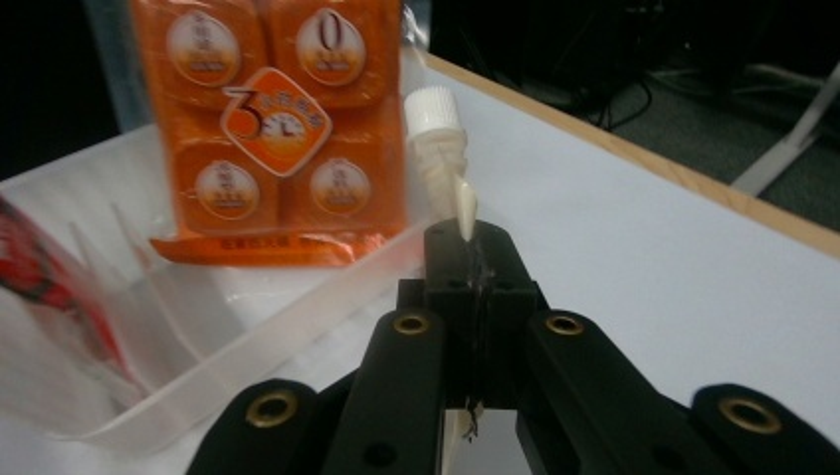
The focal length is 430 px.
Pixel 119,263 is 0.02m above the work surface.
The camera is 0.22m above the work surface.
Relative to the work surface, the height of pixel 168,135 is 0.09m.
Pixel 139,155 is 0.08m above the work surface.
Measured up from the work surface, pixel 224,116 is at 0.10m.
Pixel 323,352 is 0.00m above the work surface.
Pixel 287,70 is 0.12m above the work surface.
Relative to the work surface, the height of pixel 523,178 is 0.00m.
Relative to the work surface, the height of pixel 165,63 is 0.13m.
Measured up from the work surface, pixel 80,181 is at 0.08m.
